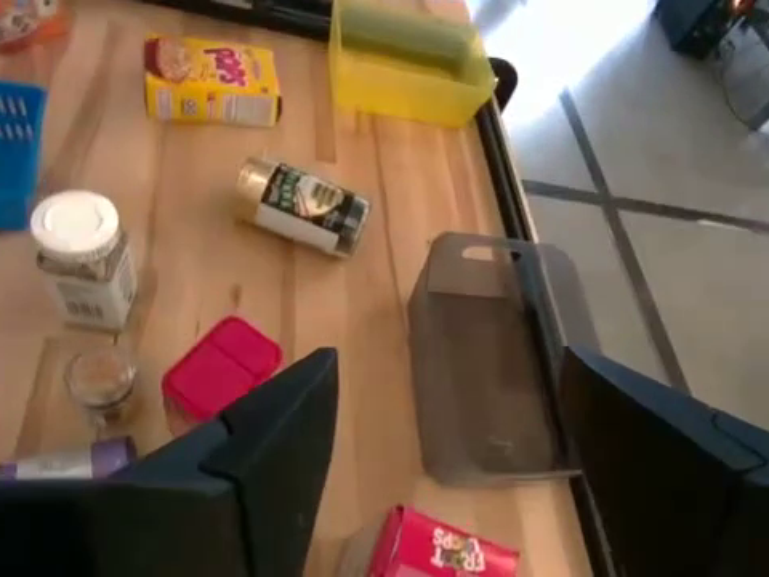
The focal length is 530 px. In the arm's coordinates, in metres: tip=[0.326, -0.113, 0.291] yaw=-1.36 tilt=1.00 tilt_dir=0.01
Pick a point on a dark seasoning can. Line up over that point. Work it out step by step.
Dark seasoning can: at (292, 202)
Going straight down, the gripper lands at: (295, 565)
Gap right in the image: about -0.042 m
Gap up in the image: about 0.259 m
Image right, in the arm's axes = (cos(yaw), sin(yaw)) = (cos(-1.36), sin(-1.36)) = (0.209, -0.978)
Image up, in the arm's axes = (-sin(yaw), cos(yaw)) = (0.978, 0.209)
Move = gap right * image right + gap up * image up = -0.042 * (0.209, -0.978) + 0.259 * (0.978, 0.209) = (0.245, 0.095) m
New position = tip + move = (0.326, -0.113) + (0.245, 0.095) = (0.571, -0.018) m
Distance to move = sqrt(0.245^2 + 0.095^2) = 0.263 m
Lined up already (within 0.02 m)? 0.263 >= 0.02, so no
